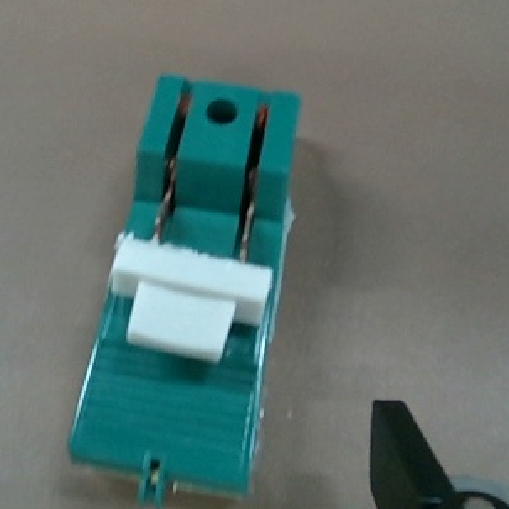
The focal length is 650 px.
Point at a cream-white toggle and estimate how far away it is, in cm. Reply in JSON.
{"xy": [185, 299], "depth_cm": 15.2}
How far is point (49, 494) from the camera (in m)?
0.17
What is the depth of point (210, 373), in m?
0.16
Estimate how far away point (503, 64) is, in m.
0.25
